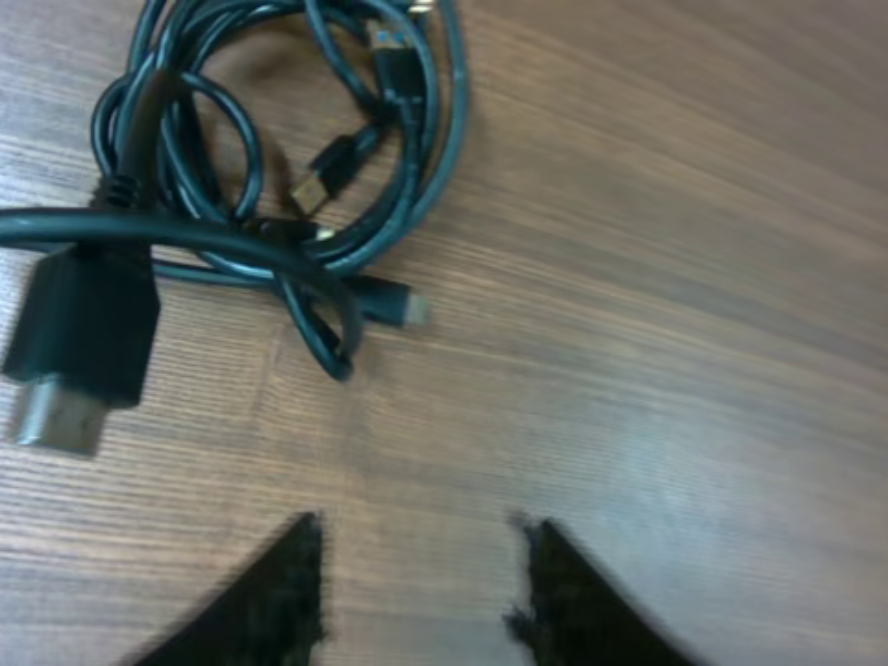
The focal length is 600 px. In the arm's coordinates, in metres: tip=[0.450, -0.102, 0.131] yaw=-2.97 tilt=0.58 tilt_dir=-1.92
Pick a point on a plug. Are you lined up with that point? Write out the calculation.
Plug: pixel (82, 345)
Spot straight below the gripper: (318, 435)
Offset right in the image ≈ -0.053 m
Offset up in the image ≈ 0.033 m
Image right, in the arm's axes = (cos(yaw), sin(yaw)) = (cos(-2.97), sin(-2.97)) = (-0.985, -0.171)
Image up, in the arm's axes = (-sin(yaw), cos(yaw)) = (0.171, -0.985)
Move = offset right * image right + offset up * image up = -0.053 * (-0.985, -0.171) + 0.033 * (0.171, -0.985) = (0.058, -0.023) m
Goal = tip + move = (0.450, -0.102) + (0.058, -0.023) = (0.508, -0.125) m
Distance to move = sqrt(0.058^2 + (-0.023)^2) = 0.062 m
Lined up (within 0.02 m)? 0.062 >= 0.02, so no
